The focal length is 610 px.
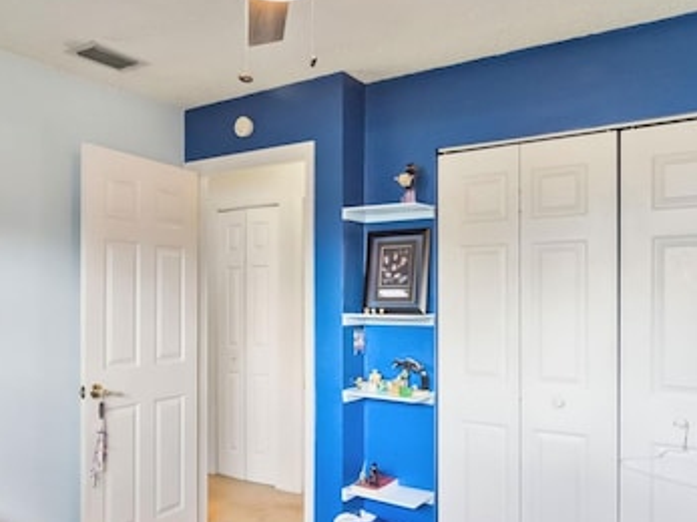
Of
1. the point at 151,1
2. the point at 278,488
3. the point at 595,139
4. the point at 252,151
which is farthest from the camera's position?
the point at 278,488

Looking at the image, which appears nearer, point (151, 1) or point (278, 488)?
point (151, 1)

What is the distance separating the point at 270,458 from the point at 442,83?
2.89m

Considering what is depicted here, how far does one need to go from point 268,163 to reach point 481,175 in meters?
1.12

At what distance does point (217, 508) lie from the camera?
3.87 m

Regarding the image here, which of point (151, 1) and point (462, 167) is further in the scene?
point (462, 167)

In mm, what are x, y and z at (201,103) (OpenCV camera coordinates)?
(-825, -872, 3437)

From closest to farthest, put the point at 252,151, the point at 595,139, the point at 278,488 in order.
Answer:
the point at 595,139
the point at 252,151
the point at 278,488

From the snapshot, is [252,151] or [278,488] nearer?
[252,151]

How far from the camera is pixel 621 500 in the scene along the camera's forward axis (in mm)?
2487

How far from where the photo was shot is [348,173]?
3068mm

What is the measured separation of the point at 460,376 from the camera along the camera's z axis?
2.84 metres

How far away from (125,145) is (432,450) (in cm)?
219

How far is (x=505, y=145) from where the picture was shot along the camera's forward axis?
2816mm

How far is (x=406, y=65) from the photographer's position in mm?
2958

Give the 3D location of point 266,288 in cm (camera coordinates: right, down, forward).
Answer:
(-62, 21, 449)

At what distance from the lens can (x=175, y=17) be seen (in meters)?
2.36

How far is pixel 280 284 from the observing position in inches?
175

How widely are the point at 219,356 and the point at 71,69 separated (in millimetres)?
2479

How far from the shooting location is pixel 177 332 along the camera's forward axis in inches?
126

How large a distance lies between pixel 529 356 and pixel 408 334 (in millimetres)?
591

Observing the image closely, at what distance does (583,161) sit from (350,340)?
131 cm

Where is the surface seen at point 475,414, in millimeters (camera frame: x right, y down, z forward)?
(568, 703, 2800)
